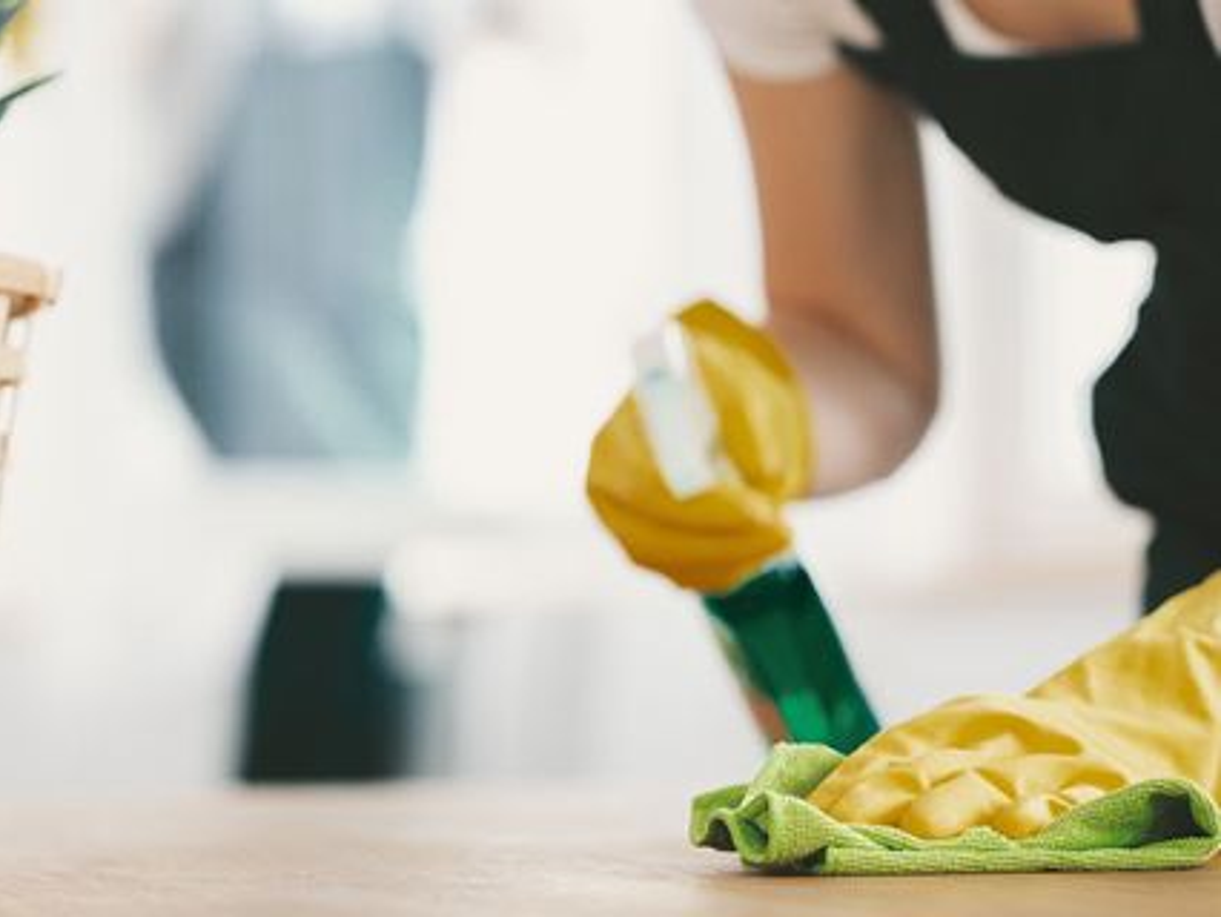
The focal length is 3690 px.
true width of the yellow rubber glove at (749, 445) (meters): 0.14
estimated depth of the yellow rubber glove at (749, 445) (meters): 2.00
